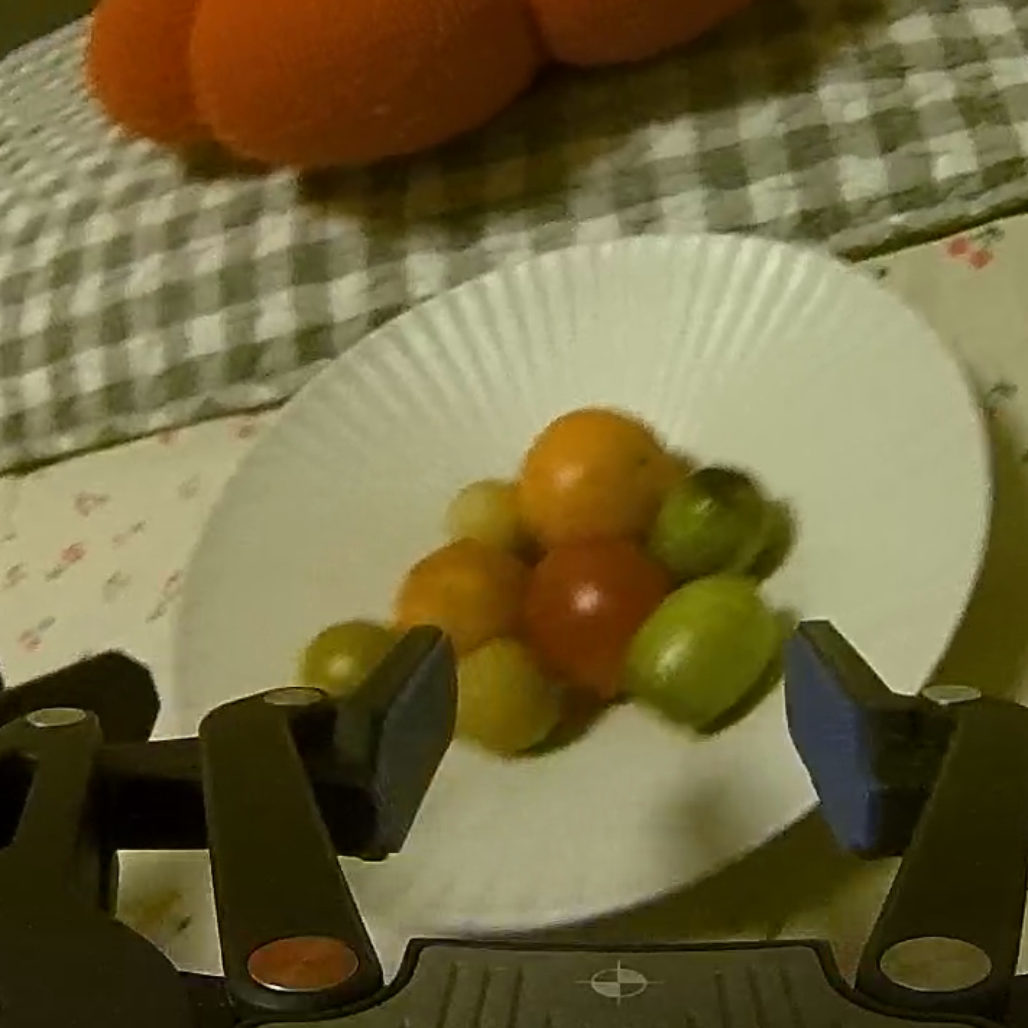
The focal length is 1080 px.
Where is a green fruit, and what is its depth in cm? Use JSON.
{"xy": [706, 645], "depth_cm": 21.8}
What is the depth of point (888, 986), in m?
0.056
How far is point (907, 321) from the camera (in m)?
0.264
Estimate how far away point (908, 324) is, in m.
0.264
